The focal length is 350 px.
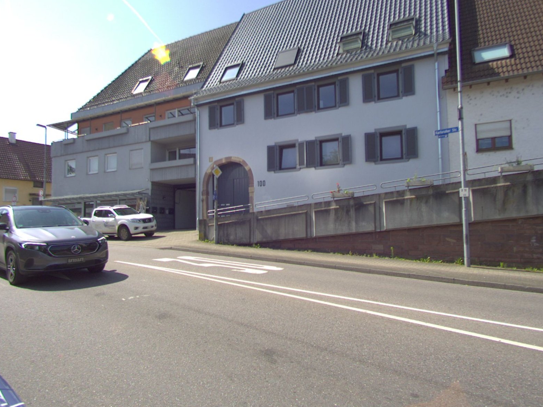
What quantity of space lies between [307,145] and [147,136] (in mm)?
11230

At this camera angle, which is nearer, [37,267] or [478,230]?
[37,267]

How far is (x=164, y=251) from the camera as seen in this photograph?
45.0ft

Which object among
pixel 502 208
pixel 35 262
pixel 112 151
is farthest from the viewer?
pixel 112 151

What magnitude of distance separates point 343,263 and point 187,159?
18.0 meters

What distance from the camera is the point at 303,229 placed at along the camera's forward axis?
509 inches

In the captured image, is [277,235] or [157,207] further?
[157,207]

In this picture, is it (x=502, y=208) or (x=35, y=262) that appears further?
(x=502, y=208)

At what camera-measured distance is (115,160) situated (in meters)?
24.4

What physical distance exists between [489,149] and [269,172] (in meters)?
9.77

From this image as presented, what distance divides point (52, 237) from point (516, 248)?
12.0 meters

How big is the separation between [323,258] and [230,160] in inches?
383

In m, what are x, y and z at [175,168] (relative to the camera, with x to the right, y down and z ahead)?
(-5.94, -2.12, 21.26)

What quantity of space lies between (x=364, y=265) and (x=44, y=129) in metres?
26.9

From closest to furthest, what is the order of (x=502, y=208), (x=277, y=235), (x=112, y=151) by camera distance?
(x=502, y=208), (x=277, y=235), (x=112, y=151)

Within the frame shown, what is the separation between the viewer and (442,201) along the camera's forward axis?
35.4 ft

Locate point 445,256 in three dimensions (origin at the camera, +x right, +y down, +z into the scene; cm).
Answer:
(537, 158, 1078)

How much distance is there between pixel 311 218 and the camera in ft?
42.2

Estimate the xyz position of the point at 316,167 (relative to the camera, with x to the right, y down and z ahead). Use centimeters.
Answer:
(222, -172, 1714)

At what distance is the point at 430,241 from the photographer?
11029mm

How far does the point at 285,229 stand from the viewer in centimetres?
1330

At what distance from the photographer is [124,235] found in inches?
692

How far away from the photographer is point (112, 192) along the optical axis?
929 inches
